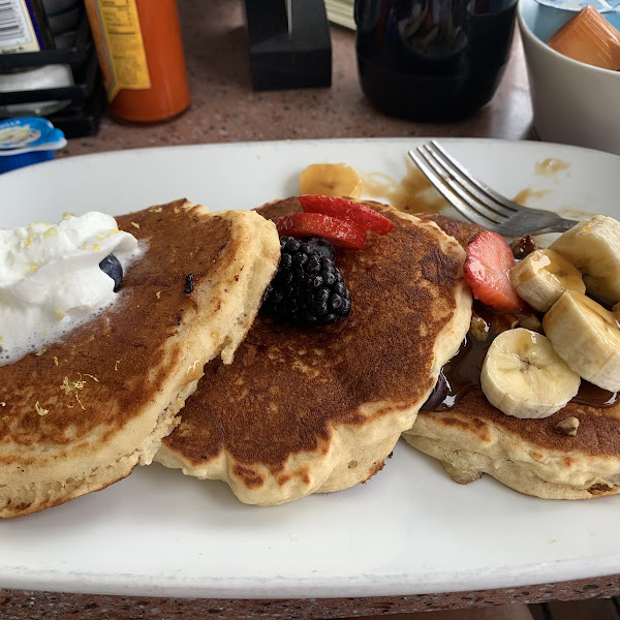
- The pancake located at 329,375 and the silver fork located at 482,197: which of them is farther from the lens?
- the silver fork
- Tell me how long the sliced strawberry located at 347,212 is, end to end. No need to be exact. Say it as you would aloud.
- thirty-seven millimetres
- Looking at this photo, what's the depth of the sliced strawberry located at 347,212? No need to be exact. Say it as you would aloud.
- three hundred fifty-nine millimetres
- Give your best guess for how wide the pancake located at 329,375 is. No need to be exact. Say it as you would aloud.
- one hundred fourteen millimetres
- Could a parallel gripper set to 20 millimetres close around the banana slice located at 526,375? Write 1 for yes and 0 for no.
- 0
- How far apart are the blackberry located at 306,287 and the silver fork located at 482,197 in real space, point to point? No need to be exact. Say it as you would aloud.
- one hundred nineteen millimetres
- What's the minimum gripper opening that fits around the blackberry located at 306,287? No need to be exact. Say it as you would aloud.
- twenty-seven millimetres
